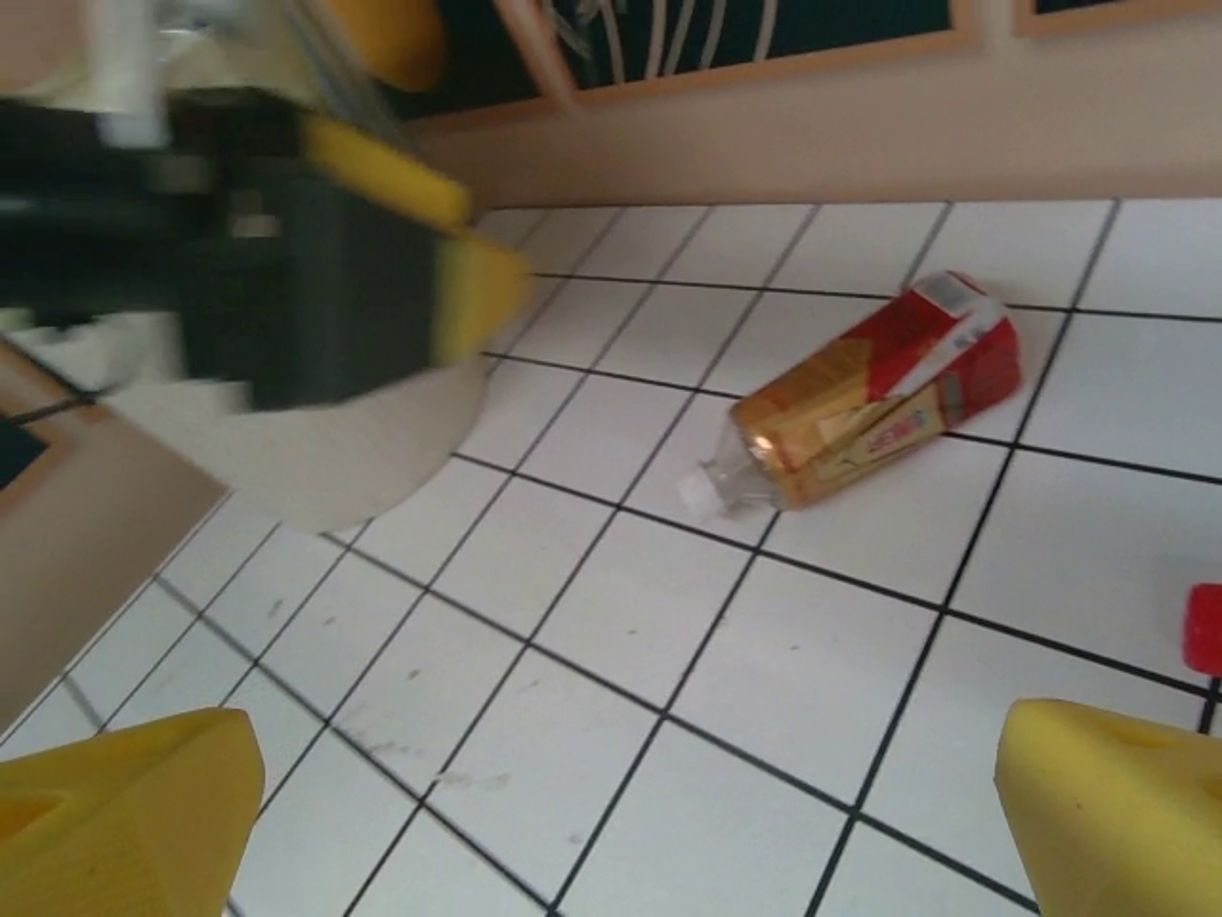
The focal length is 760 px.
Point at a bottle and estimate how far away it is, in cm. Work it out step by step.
Position in the image: (930, 362)
Endpoints: (684, 499), (1006, 314)
Size in the image = sqrt((1006 - 684)^2 + (499 - 314)^2) = 371 px
Physical size: about 18.0 cm
Depth = focal length * physical size / size in the image = 760 * 18.0 / 371 = 36.9 cm
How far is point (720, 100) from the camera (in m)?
0.57
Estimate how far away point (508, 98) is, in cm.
68.7
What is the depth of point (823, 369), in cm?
38.2
